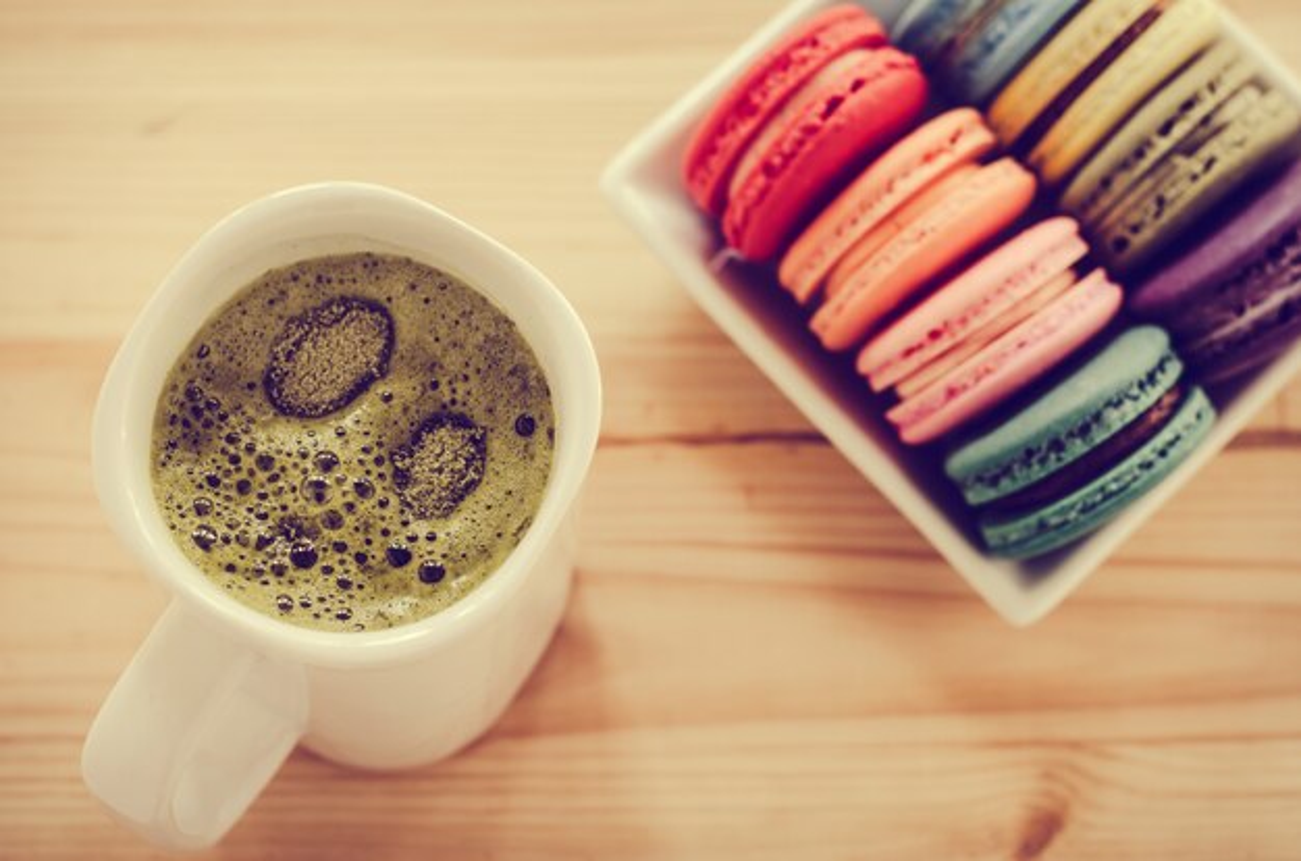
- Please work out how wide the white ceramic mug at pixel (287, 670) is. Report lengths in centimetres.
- Somewhere near 7.8 centimetres.
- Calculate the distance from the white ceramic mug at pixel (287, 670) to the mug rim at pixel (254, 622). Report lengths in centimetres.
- Estimated: 1.6 centimetres.
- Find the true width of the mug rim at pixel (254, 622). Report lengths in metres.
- Just about 0.078 metres.
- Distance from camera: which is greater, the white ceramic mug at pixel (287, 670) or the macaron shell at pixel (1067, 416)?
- The macaron shell, by depth.
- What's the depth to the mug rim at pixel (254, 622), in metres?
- The mug rim at pixel (254, 622) sits about 0.302 metres away.
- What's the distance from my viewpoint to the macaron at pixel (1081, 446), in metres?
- Close to 0.374 metres.
